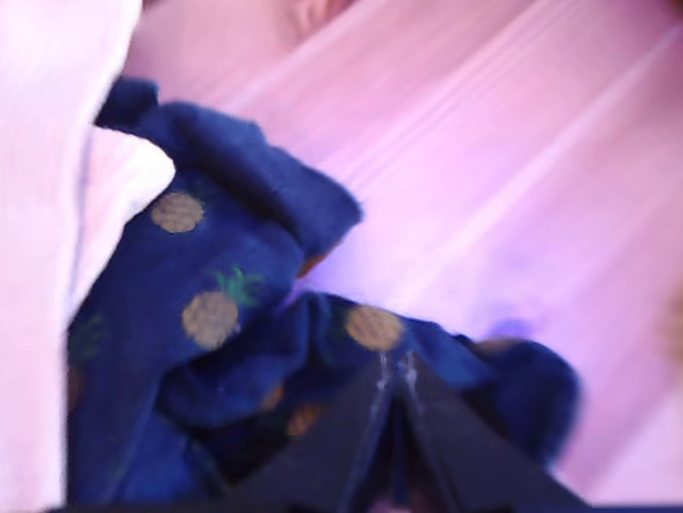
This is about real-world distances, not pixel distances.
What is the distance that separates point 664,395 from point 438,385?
162 mm

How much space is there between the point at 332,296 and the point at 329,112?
87 mm

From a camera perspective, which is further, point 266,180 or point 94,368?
point 266,180

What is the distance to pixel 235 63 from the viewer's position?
25.4cm

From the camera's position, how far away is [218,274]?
19.0cm

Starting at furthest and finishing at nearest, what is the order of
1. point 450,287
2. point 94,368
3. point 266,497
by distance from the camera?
point 450,287 > point 94,368 > point 266,497

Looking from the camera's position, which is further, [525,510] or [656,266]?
[656,266]

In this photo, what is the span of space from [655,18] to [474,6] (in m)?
0.08

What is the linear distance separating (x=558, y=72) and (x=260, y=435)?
0.591 ft

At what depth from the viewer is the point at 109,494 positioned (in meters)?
0.18

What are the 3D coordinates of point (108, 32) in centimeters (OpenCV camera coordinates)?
(-7.6, -7.3, 22.3)

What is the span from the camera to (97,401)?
0.17m

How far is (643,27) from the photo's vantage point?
277 mm

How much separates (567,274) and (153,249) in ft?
0.48

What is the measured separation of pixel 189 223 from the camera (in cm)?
20.3

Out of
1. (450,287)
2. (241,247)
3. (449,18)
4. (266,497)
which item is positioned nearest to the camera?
(266,497)

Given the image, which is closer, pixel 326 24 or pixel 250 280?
pixel 250 280

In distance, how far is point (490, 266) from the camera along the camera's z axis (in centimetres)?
24.5

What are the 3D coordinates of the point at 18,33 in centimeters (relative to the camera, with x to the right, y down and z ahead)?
(-10.1, -7.0, 21.5)

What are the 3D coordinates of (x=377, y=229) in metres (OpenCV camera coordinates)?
(0.013, -0.010, 0.244)

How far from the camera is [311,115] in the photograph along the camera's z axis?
25.2 centimetres

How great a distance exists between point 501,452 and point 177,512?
0.05 metres

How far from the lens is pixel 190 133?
0.21m
